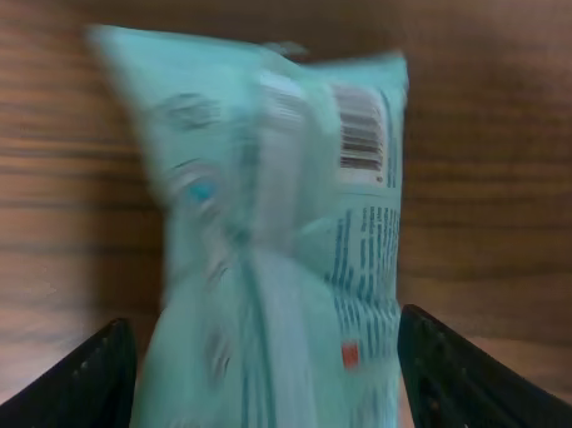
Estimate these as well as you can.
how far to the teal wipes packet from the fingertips 54 millimetres.
